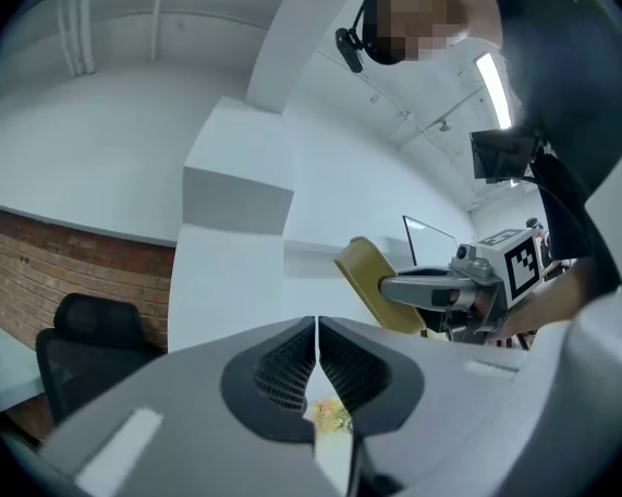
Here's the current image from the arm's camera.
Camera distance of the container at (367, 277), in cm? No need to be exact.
20 cm
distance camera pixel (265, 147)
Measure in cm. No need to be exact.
58 cm
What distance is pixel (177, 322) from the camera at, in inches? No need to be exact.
17 in
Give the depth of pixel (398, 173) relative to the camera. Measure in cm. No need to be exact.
157 cm
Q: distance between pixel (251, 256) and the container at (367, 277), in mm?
507 mm
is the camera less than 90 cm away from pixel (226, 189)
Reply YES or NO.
YES
